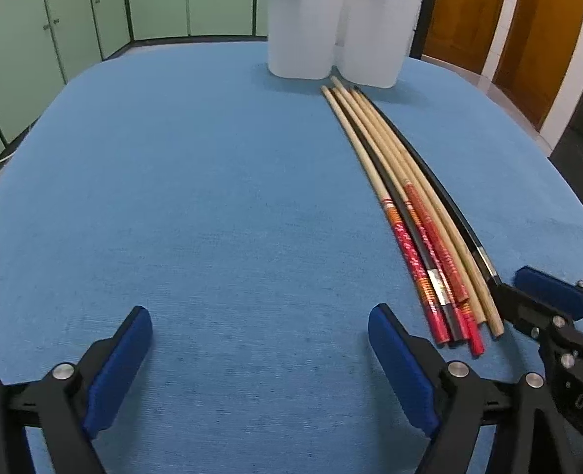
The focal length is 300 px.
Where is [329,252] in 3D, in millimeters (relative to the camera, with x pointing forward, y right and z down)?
(151, 19, 8)

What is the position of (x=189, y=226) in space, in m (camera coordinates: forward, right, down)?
(0.151, -0.053, -0.005)

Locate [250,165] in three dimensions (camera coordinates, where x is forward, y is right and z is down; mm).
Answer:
(184, -25, -45)

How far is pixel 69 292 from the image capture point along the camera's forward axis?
0.384 ft

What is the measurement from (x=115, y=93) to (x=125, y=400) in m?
0.272

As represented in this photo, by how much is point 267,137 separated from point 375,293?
0.423 feet

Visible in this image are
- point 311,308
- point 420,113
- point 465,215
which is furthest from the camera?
point 420,113

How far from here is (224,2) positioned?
4.977ft

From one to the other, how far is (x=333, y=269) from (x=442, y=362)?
0.244 ft

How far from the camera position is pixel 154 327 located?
0.381 feet

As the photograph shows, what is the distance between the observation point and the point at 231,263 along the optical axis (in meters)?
0.141

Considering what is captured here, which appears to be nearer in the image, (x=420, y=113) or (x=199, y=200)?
(x=199, y=200)

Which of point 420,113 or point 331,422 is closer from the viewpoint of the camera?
point 331,422

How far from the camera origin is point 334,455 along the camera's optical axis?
9.4 cm

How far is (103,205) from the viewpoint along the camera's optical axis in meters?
0.152

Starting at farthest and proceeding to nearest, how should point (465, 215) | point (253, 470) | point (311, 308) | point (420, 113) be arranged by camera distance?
point (420, 113) > point (465, 215) > point (311, 308) > point (253, 470)

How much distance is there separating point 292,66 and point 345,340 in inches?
9.86

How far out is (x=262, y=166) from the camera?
0.605ft

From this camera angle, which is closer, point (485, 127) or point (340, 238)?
point (340, 238)

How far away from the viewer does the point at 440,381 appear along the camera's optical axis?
73mm

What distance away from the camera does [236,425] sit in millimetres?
97

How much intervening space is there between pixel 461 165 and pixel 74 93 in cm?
38.6

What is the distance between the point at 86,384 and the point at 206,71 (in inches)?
11.83
